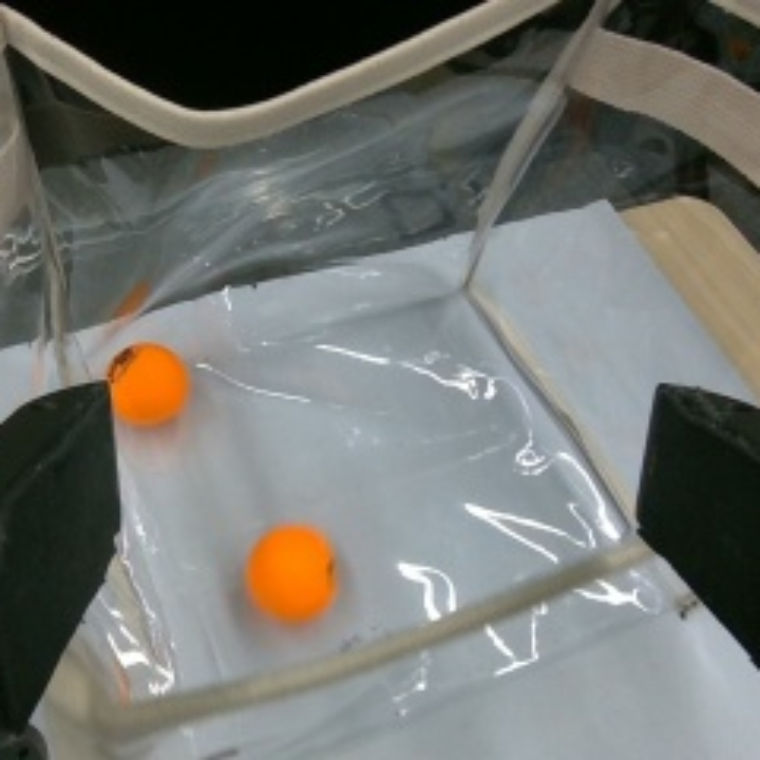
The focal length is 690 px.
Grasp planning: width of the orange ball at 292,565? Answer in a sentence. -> The real width of the orange ball at 292,565 is roughly 3.7 centimeters.
